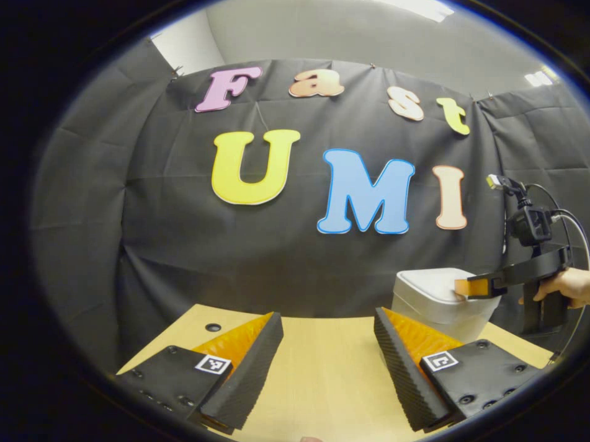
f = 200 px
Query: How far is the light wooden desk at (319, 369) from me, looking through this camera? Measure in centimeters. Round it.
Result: 39 centimeters
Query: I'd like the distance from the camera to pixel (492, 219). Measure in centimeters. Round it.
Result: 70 centimeters
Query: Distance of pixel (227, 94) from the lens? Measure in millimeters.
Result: 791 millimeters
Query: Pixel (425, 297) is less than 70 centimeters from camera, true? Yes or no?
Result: Yes
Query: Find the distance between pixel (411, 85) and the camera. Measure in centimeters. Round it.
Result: 79 centimeters
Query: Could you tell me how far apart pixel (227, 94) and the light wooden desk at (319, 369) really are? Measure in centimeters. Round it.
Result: 133 centimeters
